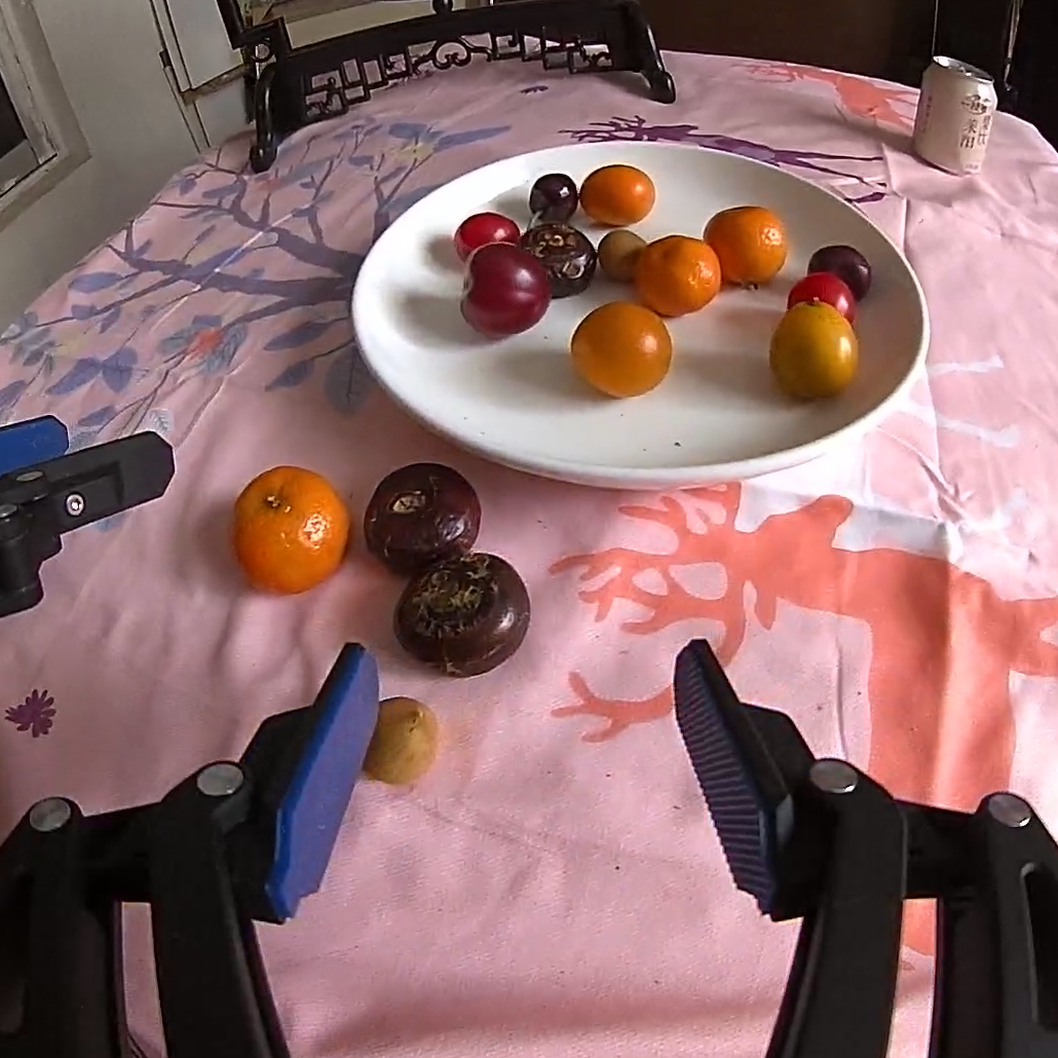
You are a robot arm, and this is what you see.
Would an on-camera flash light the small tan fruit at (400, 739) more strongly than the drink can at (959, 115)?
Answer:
yes
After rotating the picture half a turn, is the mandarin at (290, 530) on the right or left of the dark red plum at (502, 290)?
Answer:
right
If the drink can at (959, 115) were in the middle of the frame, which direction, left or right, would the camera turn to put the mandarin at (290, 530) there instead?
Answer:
left
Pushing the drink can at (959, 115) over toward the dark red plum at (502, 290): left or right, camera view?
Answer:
left
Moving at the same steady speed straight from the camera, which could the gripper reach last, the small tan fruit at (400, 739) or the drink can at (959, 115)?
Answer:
the drink can
